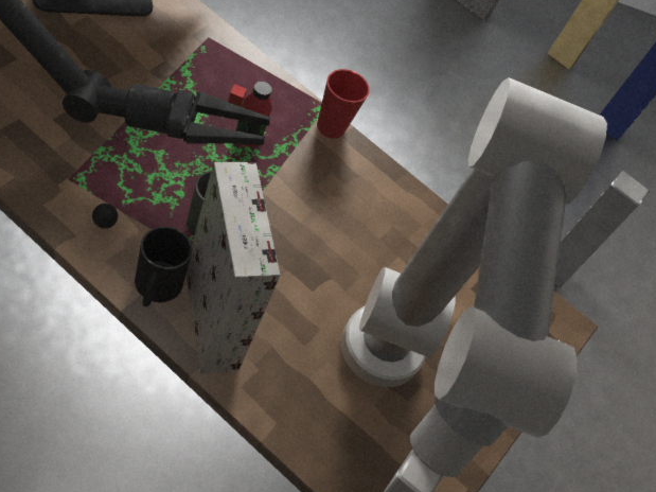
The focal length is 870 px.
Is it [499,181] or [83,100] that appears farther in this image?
[83,100]

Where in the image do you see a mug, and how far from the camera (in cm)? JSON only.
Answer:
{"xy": [164, 253], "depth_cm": 134.9}

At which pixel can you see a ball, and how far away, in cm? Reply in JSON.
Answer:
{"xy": [105, 215], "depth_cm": 134.8}

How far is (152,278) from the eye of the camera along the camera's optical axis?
1.252 meters

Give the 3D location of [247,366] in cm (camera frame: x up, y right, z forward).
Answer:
(-18.2, -12.2, 131.2)

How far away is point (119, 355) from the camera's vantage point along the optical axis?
7.378 ft

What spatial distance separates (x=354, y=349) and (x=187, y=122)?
440mm

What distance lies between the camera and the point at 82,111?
1.366 m

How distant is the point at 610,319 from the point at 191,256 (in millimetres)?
1842

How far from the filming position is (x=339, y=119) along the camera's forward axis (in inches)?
61.69

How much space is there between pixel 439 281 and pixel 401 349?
0.686 ft

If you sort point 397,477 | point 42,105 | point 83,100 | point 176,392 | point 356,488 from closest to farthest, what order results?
point 397,477
point 356,488
point 83,100
point 42,105
point 176,392

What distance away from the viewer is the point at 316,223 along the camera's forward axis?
4.917ft

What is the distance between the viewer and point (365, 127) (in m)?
2.947

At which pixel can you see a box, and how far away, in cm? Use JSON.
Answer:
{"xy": [230, 266], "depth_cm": 108.3}

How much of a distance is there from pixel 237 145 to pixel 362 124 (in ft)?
4.766

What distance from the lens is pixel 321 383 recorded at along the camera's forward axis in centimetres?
133.0

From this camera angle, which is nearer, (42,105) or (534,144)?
(534,144)

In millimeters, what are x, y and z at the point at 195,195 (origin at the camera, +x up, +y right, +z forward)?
(78, -207, 1351)

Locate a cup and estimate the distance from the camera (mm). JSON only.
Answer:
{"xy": [338, 108], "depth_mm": 1543}

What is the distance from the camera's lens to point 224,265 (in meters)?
1.116
